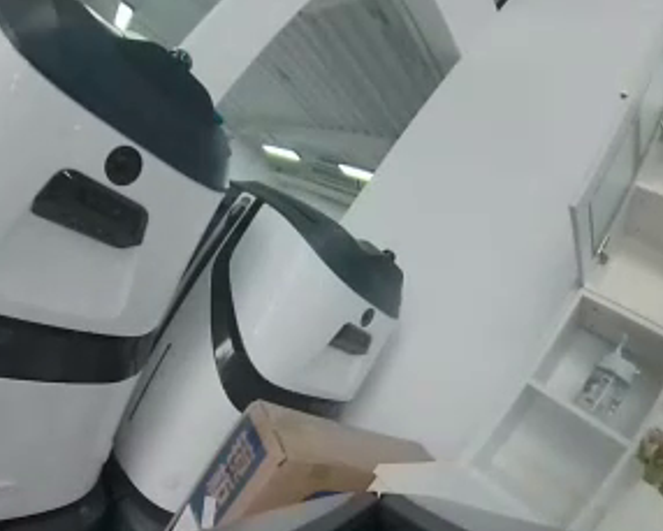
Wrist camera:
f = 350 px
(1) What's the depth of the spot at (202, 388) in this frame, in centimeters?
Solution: About 74.3 centimeters.
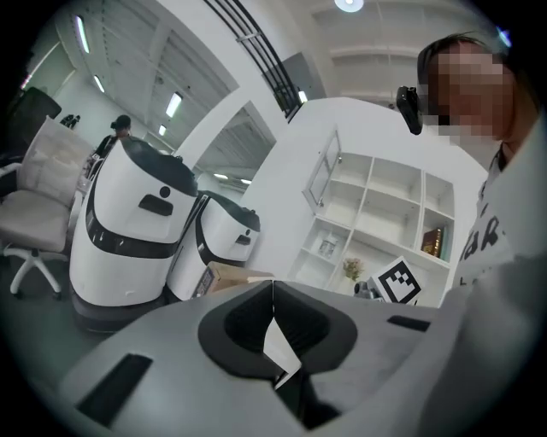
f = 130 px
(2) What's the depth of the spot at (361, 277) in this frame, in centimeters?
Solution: About 78.0 centimeters.
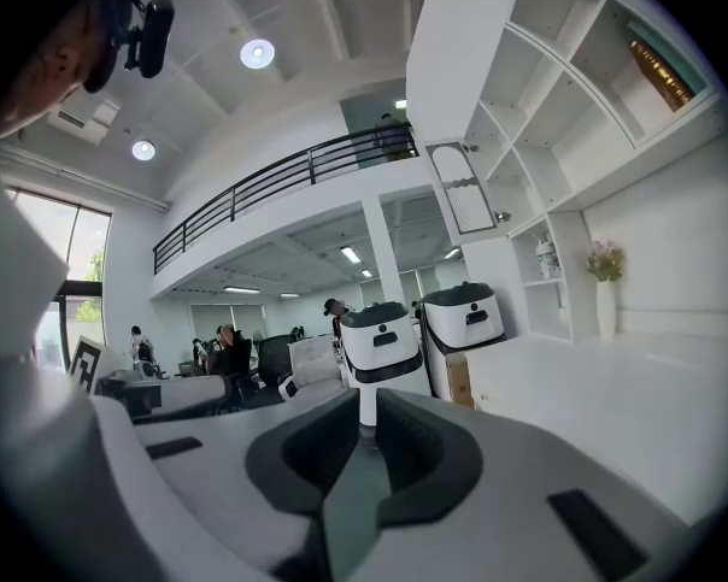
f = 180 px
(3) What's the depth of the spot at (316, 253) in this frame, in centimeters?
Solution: About 394.1 centimeters.
